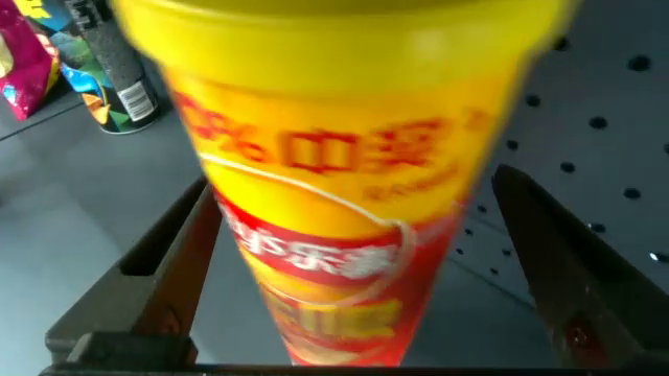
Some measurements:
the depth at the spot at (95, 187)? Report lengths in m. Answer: Close to 0.307 meters.
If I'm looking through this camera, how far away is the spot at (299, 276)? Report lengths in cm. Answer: About 8.2 centimeters from the camera.
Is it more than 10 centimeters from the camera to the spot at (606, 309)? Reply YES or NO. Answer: NO
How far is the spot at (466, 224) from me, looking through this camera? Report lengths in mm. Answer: Estimated at 223 millimeters.
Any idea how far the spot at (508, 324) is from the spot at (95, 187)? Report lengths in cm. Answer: It comes to 34.9 centimeters.
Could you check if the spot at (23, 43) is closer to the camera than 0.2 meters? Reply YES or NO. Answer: NO
